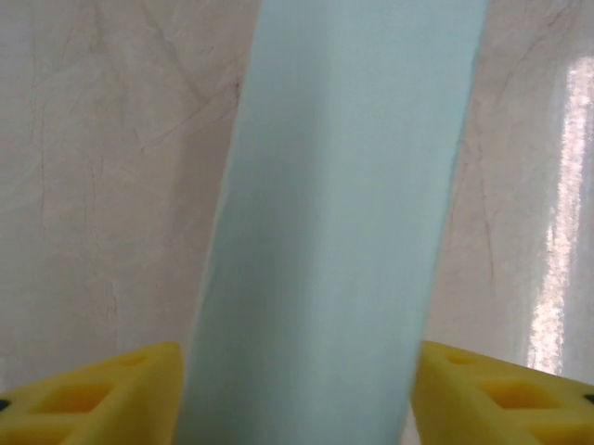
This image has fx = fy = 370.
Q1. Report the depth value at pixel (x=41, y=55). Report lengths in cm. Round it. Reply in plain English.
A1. Pixel (x=41, y=55) appears at a camera distance of 20 centimetres.

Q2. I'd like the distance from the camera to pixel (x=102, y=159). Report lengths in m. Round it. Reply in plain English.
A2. In camera coordinates, pixel (x=102, y=159) has a depth of 0.19 metres.

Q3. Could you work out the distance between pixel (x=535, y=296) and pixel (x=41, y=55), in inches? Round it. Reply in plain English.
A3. Going straight from pixel (x=535, y=296) to pixel (x=41, y=55) covers 11 inches.

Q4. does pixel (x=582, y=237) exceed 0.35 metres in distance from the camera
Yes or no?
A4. no

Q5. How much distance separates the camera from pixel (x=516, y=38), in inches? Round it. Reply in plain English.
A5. The camera is separated from pixel (x=516, y=38) by 6 inches.

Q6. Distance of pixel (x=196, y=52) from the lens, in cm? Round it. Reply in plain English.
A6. The z-distance from the camera to pixel (x=196, y=52) is 18 centimetres.

